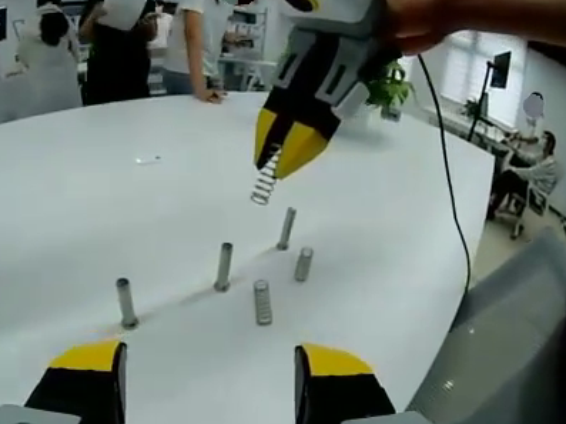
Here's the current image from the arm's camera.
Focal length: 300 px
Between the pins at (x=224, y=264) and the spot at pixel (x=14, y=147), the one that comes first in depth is the pins at (x=224, y=264).
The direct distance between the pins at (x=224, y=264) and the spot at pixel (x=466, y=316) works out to 34.4cm.
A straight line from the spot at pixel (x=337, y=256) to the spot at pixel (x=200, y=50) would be 108.4cm long.
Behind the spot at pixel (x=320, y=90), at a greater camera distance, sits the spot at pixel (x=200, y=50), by 88.6cm.
